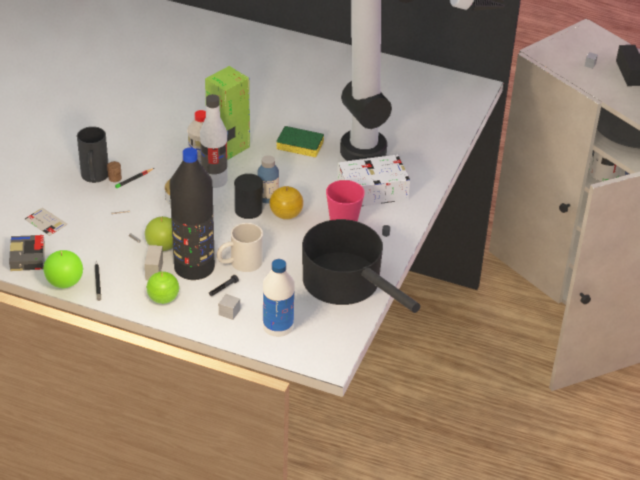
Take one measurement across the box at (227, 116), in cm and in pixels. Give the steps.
Physical size ~ 21.8 cm
Endpoints: (227, 67), (227, 159)
Size in pixels = 159 - 67 = 92 px
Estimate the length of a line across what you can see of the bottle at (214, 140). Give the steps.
Physical size ~ 5.8 cm
Endpoints: (200, 141), (226, 140)
Size in pixels = sqrt((226 - 200)**2 + (141 - 140)**2) = 26 px
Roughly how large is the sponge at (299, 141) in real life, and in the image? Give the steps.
Physical size ~ 10.7 cm
Endpoints: (278, 137), (321, 146)
Size in pixels = sqrt((321 - 278)**2 + (146 - 137)**2) = 44 px
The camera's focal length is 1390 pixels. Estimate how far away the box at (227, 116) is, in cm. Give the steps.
Distance from the camera = focal length * physical size / size in pixels = 1390 * 21.8 / 92 = 329.4 cm
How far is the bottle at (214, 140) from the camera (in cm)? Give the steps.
Distance from the camera = focal length * physical size / size in pixels = 1390 * 5.8 / 26 = 310.1 cm
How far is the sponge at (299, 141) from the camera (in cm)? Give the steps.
Distance from the camera = focal length * physical size / size in pixels = 1390 * 10.7 / 44 = 338.0 cm
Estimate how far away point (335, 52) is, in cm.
361.9
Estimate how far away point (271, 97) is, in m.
3.459
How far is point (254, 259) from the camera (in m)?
2.956
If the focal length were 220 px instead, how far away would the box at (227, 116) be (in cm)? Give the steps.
Distance from the camera = focal length * physical size / size in pixels = 220 * 21.8 / 92 = 52.1 cm
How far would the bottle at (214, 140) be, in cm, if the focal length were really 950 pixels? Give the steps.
Distance from the camera = focal length * physical size / size in pixels = 950 * 5.8 / 26 = 211.9 cm
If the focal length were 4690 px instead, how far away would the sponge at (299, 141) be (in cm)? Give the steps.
Distance from the camera = focal length * physical size / size in pixels = 4690 * 10.7 / 44 = 1140.5 cm
